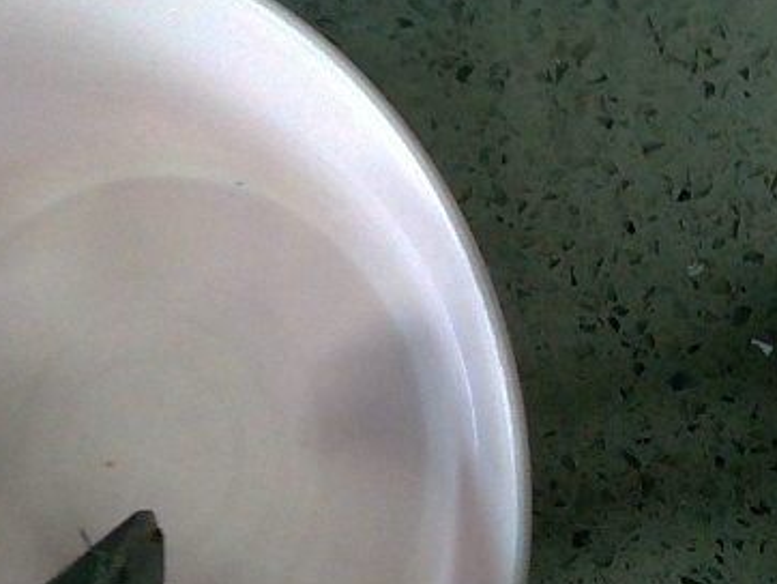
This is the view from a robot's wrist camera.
I need to line up with the bowl near 93,250. How far sideways (centimeters)? No need to be exact. Answer: left by 6
Along the gripper's forward direction, how far do the fingertips have left to the bowl near 93,250 (centimeters)? No need to be exact. Number only. Answer: 5
